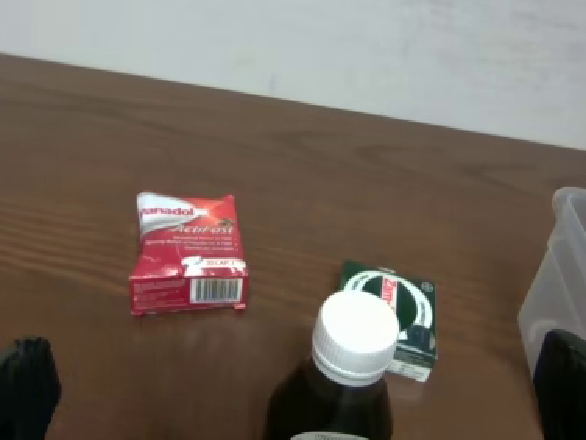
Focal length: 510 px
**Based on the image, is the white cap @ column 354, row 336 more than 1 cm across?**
Yes.

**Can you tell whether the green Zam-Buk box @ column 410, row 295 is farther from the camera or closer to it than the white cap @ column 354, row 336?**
farther

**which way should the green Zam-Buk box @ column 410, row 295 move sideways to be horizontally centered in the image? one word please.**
left

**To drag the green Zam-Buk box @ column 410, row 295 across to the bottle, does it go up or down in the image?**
down

